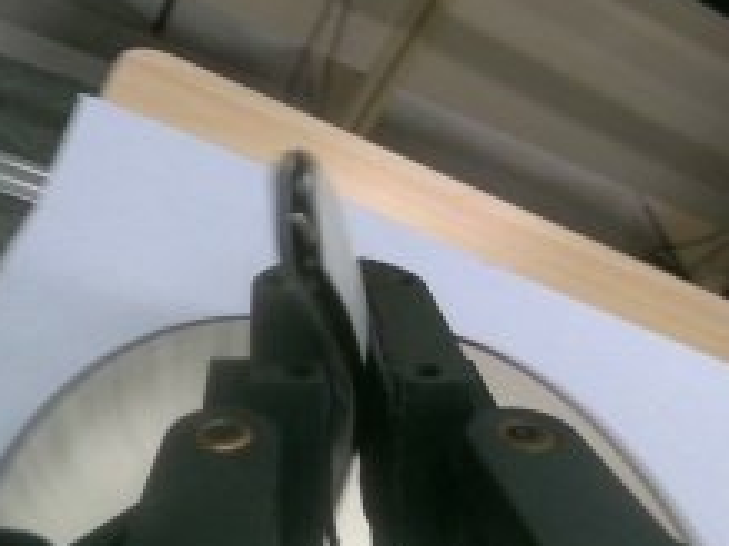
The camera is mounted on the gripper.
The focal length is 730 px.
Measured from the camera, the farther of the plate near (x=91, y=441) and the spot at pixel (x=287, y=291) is the plate near (x=91, y=441).
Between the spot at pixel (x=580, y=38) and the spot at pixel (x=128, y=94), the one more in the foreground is the spot at pixel (x=128, y=94).
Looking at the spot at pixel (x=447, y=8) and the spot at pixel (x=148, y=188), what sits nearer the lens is the spot at pixel (x=148, y=188).
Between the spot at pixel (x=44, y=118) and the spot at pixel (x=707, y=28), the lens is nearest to the spot at pixel (x=44, y=118).
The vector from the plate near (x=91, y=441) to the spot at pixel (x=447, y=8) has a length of 1375 mm.
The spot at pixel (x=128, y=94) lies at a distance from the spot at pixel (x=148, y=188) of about 101 mm.
